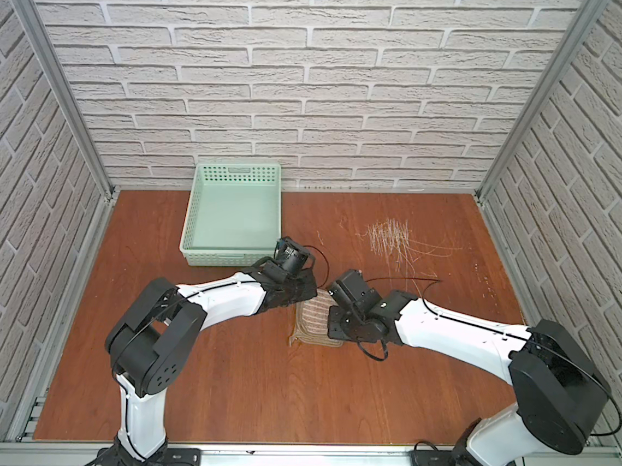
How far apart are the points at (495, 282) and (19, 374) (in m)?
1.154
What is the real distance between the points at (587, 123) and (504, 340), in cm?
65.0
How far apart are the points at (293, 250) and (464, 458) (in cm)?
45.7
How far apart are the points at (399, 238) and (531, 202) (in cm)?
34.8
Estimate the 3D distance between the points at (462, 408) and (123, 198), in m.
1.062
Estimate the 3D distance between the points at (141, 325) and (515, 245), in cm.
104.9
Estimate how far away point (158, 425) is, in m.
0.627
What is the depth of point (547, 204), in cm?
99.0
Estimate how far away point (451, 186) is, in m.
1.266
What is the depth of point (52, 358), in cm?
93.7
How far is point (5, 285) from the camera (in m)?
0.807
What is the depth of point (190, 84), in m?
0.999
